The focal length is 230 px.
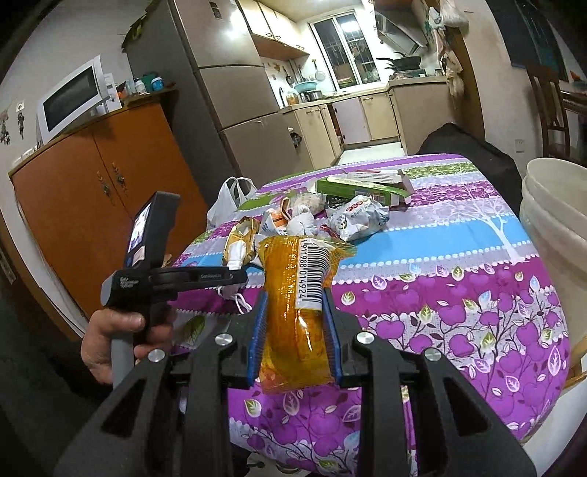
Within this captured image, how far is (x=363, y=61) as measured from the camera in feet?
8.60

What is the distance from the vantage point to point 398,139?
9.022 ft

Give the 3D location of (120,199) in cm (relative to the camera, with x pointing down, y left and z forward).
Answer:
(-18.6, 73.6, 71.7)

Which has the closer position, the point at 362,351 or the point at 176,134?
the point at 362,351

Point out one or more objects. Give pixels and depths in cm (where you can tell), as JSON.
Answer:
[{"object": "barcode", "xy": [312, 273], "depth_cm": 12.4}, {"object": "orange cabinet", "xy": [102, 206]}]

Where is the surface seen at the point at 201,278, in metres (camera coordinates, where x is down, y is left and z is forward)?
(0.031, 0.085, 0.188)

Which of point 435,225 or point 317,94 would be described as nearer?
point 435,225

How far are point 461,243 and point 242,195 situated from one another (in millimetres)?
882

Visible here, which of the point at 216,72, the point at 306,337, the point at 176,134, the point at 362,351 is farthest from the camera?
the point at 176,134

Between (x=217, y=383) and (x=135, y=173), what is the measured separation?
1064mm

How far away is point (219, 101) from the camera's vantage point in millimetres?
874

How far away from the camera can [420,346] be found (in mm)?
146

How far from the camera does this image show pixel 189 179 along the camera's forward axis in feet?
3.49

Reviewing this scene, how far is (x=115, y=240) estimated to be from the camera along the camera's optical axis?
696 mm

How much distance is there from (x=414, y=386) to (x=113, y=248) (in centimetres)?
99.5

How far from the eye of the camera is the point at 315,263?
128 millimetres

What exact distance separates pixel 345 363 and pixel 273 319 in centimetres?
5.5

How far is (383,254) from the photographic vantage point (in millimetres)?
252
